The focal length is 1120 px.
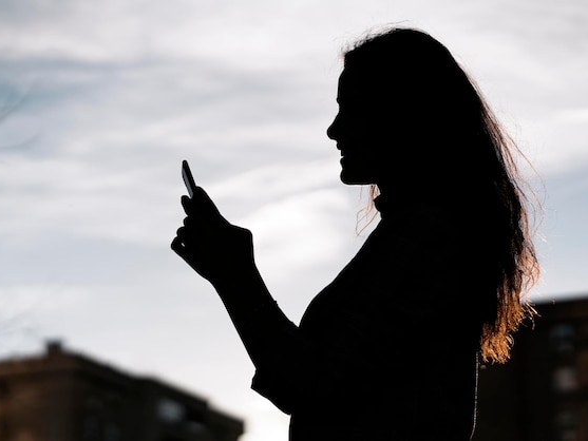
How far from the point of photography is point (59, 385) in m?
59.1

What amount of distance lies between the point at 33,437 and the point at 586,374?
28480mm

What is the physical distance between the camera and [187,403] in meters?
71.0

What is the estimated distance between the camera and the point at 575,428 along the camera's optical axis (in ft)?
180

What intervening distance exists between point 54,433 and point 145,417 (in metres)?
7.34

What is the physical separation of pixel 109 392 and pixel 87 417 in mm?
2605

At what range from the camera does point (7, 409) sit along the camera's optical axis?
5959cm

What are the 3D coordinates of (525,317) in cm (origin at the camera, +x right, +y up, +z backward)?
(47, -20, -226)

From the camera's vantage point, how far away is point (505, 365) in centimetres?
5262

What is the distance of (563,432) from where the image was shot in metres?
54.8

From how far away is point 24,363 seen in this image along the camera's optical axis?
200 feet

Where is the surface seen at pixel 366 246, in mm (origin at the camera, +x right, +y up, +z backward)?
(124, -44, -1902)

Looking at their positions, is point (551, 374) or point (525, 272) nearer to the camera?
point (525, 272)

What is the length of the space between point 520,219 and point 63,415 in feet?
193

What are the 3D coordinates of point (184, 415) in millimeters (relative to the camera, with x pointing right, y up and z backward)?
(-6938, -12308, -70584)

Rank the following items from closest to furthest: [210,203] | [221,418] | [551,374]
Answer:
1. [210,203]
2. [551,374]
3. [221,418]

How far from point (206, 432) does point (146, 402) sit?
35.9 ft

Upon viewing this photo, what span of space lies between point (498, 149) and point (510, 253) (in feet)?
0.68

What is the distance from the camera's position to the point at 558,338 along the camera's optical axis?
5543cm

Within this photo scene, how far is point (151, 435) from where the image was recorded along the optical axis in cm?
6392

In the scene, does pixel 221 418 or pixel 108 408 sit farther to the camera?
pixel 221 418

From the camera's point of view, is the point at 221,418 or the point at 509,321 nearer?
the point at 509,321

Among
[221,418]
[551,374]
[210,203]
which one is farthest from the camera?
[221,418]
